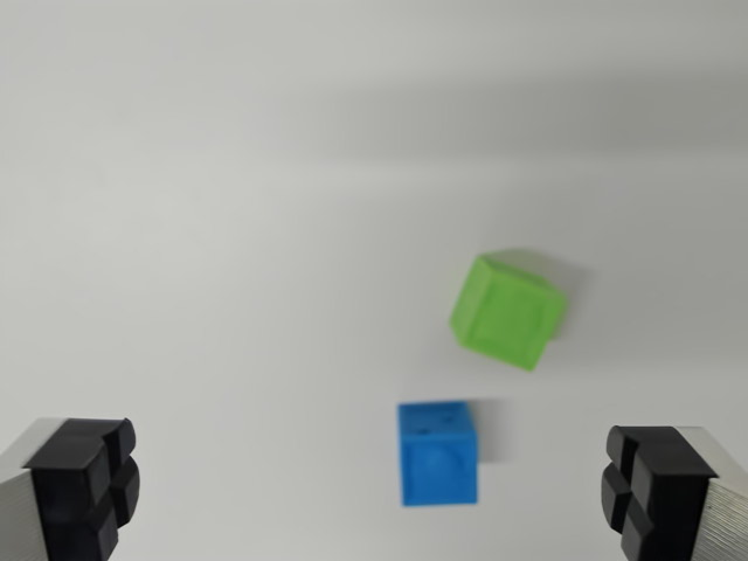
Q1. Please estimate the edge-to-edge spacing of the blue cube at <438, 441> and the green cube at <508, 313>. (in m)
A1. 0.053

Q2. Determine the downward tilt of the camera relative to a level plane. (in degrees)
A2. 78

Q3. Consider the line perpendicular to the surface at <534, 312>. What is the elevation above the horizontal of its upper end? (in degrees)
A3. 88

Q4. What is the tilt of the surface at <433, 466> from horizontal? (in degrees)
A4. 1

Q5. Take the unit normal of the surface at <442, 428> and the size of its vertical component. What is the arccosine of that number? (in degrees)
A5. 86

